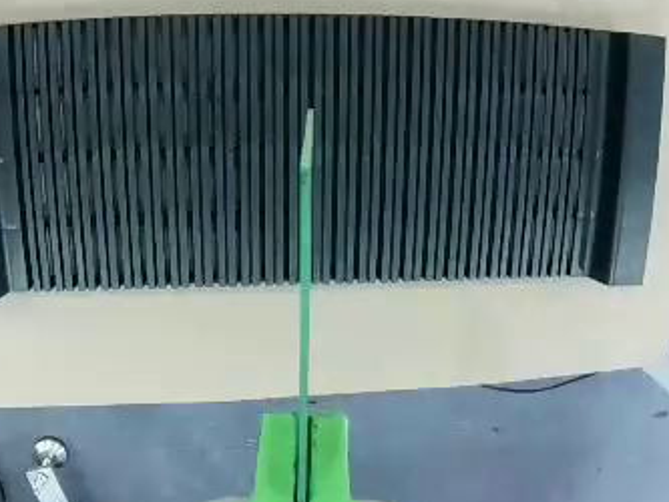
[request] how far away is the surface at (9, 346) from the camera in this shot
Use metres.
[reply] About 0.485m
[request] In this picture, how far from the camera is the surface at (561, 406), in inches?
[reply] About 63.4in
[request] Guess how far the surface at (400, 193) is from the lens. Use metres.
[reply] About 0.475m
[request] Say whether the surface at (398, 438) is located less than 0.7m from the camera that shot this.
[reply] No
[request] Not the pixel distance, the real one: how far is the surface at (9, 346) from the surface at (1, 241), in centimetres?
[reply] About 9.2cm
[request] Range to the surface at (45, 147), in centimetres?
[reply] About 43.0cm
